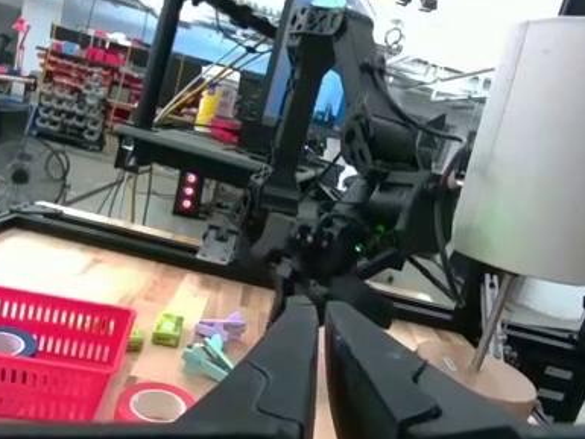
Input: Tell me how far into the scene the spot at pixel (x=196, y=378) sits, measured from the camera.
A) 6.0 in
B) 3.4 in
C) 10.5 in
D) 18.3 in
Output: D
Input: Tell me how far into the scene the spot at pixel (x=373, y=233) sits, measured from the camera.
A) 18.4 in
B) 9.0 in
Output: A
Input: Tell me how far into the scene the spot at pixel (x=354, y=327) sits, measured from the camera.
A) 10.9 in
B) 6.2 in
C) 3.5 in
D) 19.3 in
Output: C
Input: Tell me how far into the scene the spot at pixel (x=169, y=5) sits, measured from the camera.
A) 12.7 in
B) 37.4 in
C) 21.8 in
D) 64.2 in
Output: B
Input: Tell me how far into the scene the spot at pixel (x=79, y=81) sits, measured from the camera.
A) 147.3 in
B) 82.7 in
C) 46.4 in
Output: A
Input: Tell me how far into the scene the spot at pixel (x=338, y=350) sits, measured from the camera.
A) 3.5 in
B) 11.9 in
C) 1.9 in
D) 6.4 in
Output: A
